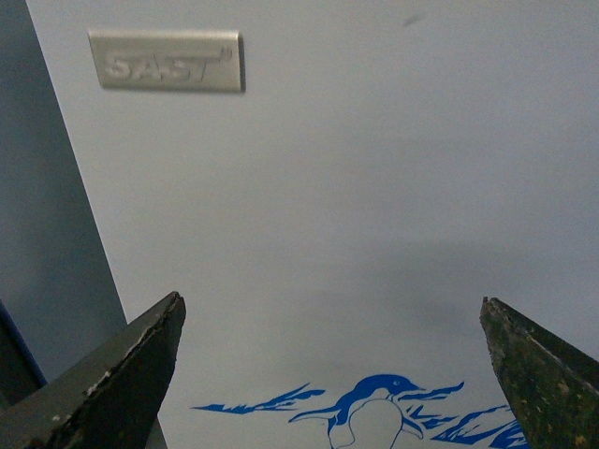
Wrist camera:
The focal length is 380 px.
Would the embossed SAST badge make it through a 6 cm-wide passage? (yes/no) yes
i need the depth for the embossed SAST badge approximately 18.9 cm
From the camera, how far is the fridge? approximately 21.0 cm
